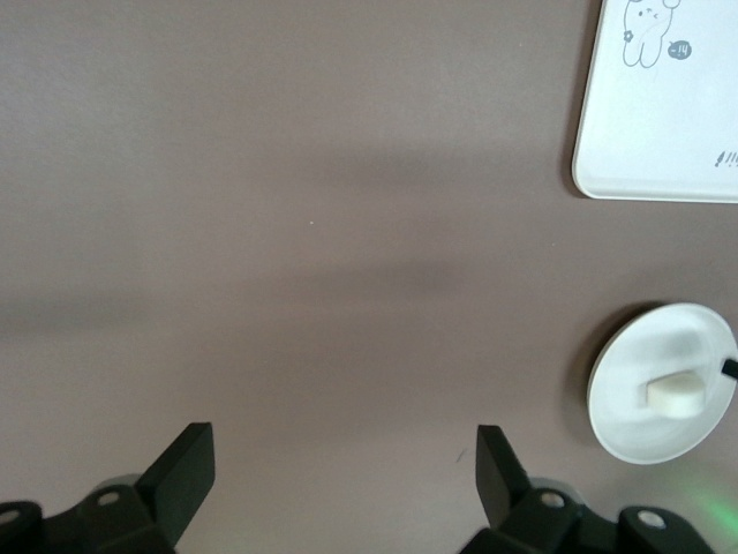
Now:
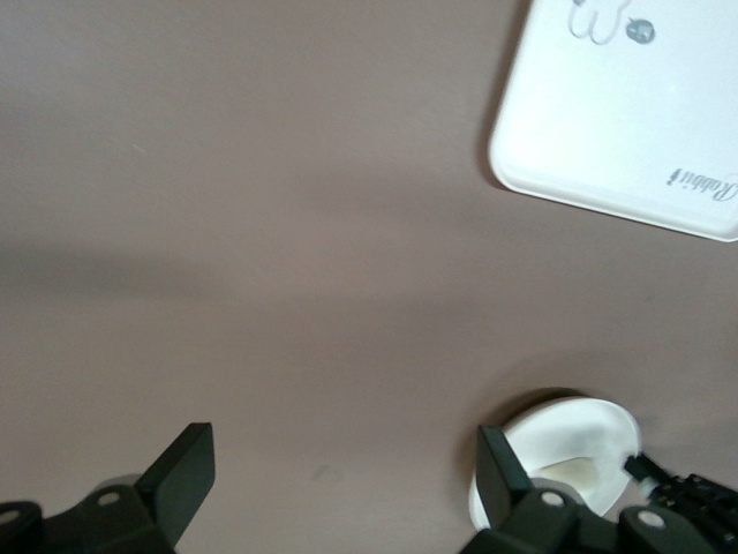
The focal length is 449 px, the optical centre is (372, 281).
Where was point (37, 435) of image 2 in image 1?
[250, 458]
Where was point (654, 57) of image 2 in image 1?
[693, 67]
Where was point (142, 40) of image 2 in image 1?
[310, 139]
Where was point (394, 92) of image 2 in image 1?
[495, 139]
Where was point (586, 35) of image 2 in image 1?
[637, 63]
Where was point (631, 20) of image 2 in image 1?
[671, 43]
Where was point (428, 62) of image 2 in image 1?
[518, 111]
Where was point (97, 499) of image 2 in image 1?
on the gripper
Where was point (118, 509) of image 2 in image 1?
on the gripper
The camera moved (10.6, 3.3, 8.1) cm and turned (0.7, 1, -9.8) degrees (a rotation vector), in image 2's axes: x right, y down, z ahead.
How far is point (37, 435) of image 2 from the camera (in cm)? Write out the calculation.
Same point in image 1: (250, 458)
Lens distortion: small
Without the rotation = (250, 458) rotated by (-0.7, -1, 9.8) degrees = (212, 441)
Disparity in x = 212 - 37 = 175 px
Pixels from centre = 212 - 372 = -160 px
Depth = (focal length * move right - pixels from centre * move ahead) / disparity = (449 * 10.6 - (-160) * 8.1) / 175 = (4759.4 - (-1296)) / 175 = 6055.4 / 175 = 34.6 cm
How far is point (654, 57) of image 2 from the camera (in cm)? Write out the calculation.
Same point in image 1: (693, 67)
Lens distortion: small
Without the rotation = (693, 67) rotated by (-0.7, -1, 9.8) degrees = (710, 132)
Disparity in y = 132 - 57 = 75 px
Pixels from centre = 132 - 281 = -149 px
Depth = (focal length * move down - pixels from centre * move ahead) / disparity = (449 * 3.3 - (-149) * 8.1) / 75 = (1481.7 - (-1206.9)) / 75 = 2688.6 / 75 = 35.8 cm
